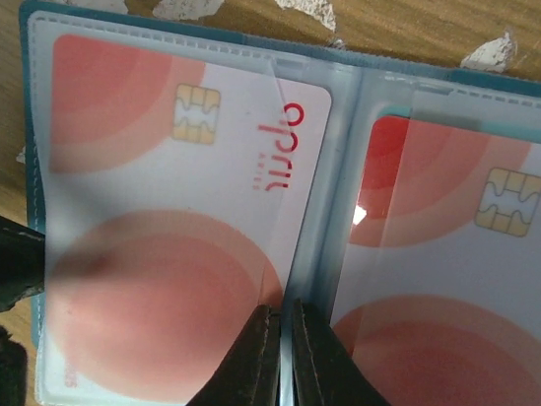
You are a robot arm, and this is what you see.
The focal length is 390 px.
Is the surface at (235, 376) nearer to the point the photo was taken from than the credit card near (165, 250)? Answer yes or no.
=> yes
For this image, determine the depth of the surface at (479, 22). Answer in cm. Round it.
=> 7 cm or so.
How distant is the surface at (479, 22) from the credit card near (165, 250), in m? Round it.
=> My estimate is 0.08 m.
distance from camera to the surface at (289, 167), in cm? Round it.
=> It's 8 cm away.
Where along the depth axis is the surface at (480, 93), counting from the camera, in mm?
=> The surface at (480, 93) sits about 67 mm away.
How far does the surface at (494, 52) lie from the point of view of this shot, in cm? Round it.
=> 7 cm, roughly.
